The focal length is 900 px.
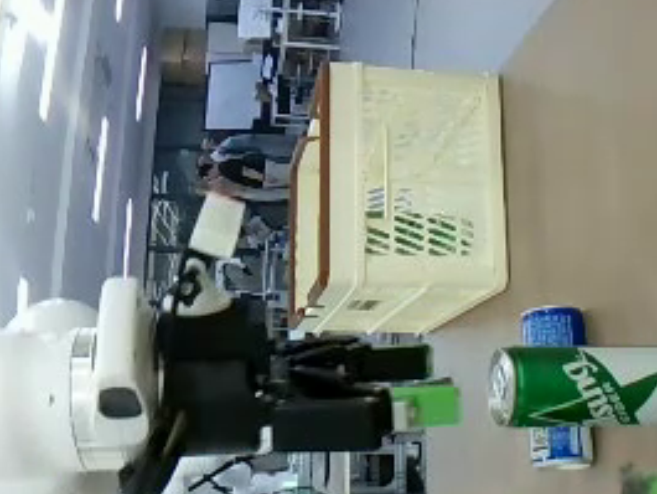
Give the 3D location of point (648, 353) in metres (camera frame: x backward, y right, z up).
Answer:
(-0.556, 0.210, -0.070)

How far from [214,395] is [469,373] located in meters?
0.646

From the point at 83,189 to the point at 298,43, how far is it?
1444 millimetres

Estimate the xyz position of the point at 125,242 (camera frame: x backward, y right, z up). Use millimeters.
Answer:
(-4880, -1136, 30)

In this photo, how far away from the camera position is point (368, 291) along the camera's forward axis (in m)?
0.957

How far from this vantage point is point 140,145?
4.969m

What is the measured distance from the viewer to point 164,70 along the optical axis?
4.964 meters

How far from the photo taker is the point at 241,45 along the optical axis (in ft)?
16.152

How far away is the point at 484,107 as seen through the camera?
98.8 centimetres

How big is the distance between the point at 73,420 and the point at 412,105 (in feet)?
1.943

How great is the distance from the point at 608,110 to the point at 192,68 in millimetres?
4449

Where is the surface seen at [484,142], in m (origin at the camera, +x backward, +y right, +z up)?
(-0.979, 0.174, 0.117)

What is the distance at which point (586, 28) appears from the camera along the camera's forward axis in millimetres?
763

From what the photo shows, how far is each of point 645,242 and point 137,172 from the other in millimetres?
4530

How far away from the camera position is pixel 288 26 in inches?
191.44

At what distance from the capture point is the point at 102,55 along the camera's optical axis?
189.75 inches

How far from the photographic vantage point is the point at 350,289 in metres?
0.940

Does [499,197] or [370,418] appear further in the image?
[499,197]

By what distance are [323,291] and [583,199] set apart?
318 mm
